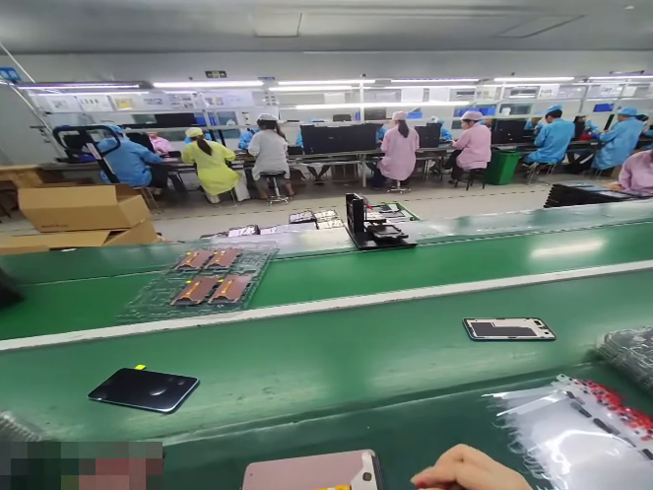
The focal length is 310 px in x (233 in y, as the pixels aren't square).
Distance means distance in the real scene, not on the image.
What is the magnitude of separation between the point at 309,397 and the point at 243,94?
4.480 meters

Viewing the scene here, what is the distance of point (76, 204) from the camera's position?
6.693 ft

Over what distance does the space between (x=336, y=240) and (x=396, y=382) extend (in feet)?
2.424

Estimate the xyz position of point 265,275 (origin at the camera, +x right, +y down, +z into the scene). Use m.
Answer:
(-0.165, 0.114, 0.877)

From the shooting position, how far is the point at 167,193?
16.937ft

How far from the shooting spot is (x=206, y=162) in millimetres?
4046

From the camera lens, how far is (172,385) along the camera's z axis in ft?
1.683

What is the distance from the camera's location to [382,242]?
1047mm

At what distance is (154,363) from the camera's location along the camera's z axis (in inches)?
22.57

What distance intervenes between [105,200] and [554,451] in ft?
8.003

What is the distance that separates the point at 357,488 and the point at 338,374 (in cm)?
20.9

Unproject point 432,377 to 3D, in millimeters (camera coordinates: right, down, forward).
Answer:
(179, 294, 477)

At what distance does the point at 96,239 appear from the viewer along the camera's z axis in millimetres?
1950

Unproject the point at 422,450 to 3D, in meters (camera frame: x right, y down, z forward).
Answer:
(0.124, 0.352, 0.351)

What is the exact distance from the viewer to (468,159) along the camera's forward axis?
4.564 meters

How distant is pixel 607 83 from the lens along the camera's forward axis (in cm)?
446.4

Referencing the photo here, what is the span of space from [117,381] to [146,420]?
0.129 meters

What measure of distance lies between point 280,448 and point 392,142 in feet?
14.148
